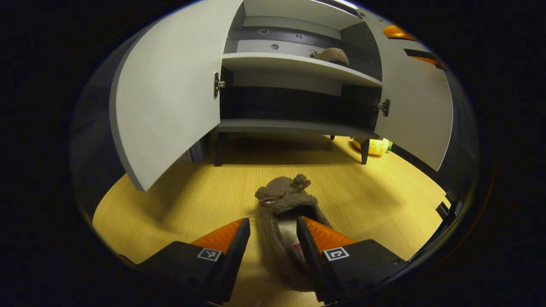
Given the spot at pixel [225, 241] and the spot at pixel [364, 163], return the one farther from the camera. the spot at pixel [364, 163]
What distance separates the spot at pixel [219, 240] from the camera (inches)? 3.4 in
From where this photo was taken, how far away is the spot at pixel [234, 160] (inches)? 14.9 in
how much deeper in the frame is the spot at pixel [286, 79] than the spot at pixel [326, 169]
Give it in inches. 4.4 in
Range to the spot at pixel [376, 191] (inches)? 10.6 in
